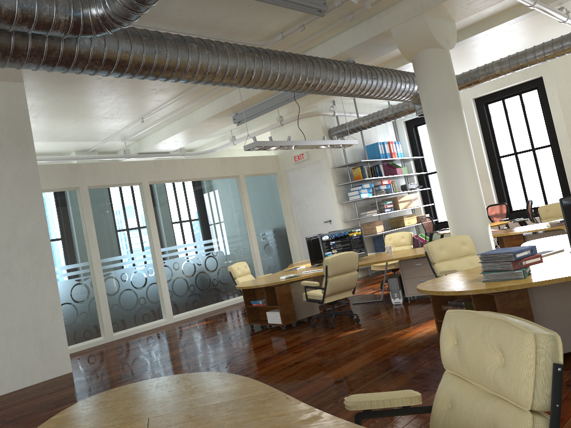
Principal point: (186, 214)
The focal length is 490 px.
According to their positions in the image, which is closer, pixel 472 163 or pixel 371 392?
pixel 371 392

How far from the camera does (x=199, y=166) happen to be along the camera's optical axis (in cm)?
1158

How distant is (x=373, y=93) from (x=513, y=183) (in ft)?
43.5

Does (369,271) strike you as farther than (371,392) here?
Yes

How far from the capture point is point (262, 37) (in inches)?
298

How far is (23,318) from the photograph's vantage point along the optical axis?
6996mm

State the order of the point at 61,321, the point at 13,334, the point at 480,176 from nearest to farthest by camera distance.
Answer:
the point at 13,334 < the point at 61,321 < the point at 480,176

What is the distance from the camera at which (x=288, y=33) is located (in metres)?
7.62

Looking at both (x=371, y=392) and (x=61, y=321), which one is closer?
(x=371, y=392)

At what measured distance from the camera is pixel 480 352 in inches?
72.7

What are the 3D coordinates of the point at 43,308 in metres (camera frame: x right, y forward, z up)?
(-2.08, 7.20, -1.38)

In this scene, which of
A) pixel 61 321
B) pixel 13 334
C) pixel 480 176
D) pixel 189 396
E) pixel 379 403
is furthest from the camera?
pixel 480 176

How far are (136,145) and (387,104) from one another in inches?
284

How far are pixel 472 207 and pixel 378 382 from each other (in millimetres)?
3916

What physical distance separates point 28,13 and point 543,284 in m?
4.41

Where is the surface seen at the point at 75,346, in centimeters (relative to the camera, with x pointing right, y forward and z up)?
(-203, 903, -243)

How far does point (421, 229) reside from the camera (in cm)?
1429

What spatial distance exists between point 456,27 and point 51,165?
773cm

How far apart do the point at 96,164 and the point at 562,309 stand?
783cm

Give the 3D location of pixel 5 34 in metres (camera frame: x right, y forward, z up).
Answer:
(-1.50, 4.09, 1.49)

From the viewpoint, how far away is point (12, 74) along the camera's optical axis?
7233mm

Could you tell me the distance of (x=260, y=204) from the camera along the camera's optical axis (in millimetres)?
12770

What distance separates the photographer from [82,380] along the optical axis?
6.60m
